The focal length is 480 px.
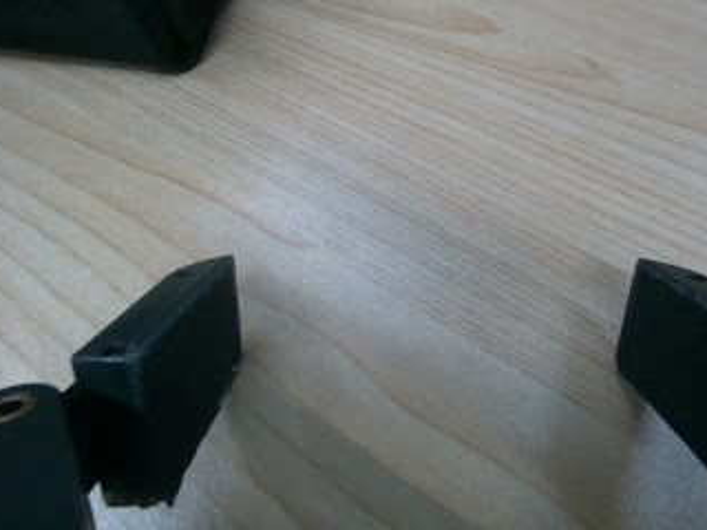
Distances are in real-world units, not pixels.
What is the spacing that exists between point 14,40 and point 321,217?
0.369 feet

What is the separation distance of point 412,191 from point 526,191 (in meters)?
0.03

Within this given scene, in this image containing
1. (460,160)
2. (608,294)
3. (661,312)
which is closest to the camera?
(661,312)

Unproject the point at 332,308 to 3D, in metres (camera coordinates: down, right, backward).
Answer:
(0.010, -0.004, -0.107)

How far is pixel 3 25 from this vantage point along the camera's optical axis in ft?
0.47

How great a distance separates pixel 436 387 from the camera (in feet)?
0.32

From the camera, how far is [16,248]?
0.391 ft

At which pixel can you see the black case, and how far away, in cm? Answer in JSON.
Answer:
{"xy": [80, 29], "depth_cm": 13.9}

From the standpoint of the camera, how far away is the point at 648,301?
0.08 m

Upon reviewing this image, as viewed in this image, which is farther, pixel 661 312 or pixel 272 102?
pixel 272 102

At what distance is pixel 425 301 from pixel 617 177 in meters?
0.06

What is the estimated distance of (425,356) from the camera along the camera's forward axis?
0.10 m

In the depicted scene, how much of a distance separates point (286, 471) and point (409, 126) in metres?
0.09

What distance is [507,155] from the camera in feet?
0.41

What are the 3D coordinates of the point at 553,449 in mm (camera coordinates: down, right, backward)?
(35, 38, -90)

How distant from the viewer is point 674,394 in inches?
2.87

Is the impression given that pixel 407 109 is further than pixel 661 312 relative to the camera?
Yes

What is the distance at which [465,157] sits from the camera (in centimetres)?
12.4
